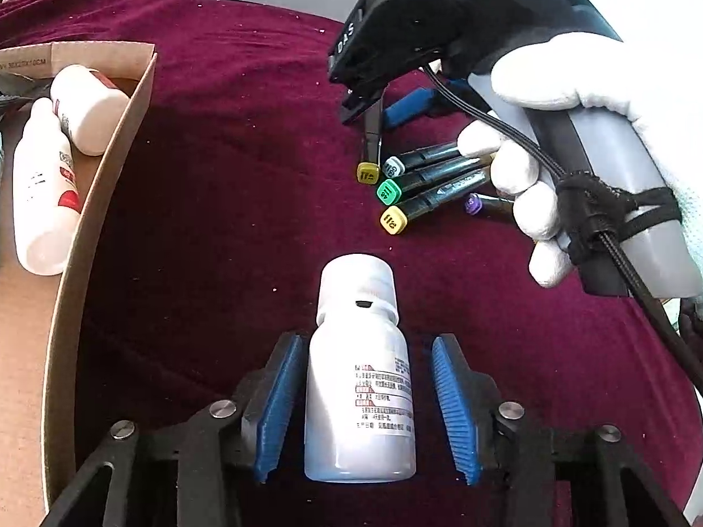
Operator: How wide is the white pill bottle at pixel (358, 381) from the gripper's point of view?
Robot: Approximately 3.0 centimeters
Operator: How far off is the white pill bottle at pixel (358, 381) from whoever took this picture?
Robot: Approximately 9.2 centimeters
